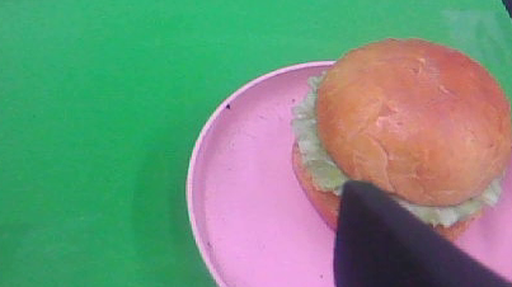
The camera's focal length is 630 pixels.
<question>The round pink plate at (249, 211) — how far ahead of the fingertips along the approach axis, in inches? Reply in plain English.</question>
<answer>For the fingertips to be even with the round pink plate at (249, 211), the arm must advance 8.8 in.</answer>
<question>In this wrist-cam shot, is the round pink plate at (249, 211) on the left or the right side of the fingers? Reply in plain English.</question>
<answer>Horizontally, the round pink plate at (249, 211) is offset from the gripper to the right.</answer>
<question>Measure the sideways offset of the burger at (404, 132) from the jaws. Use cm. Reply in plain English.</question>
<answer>The side offset from the fingertips to the burger at (404, 132) works out to 12.3 cm to the right.</answer>
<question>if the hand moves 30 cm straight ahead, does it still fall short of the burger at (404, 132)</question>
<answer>No.</answer>
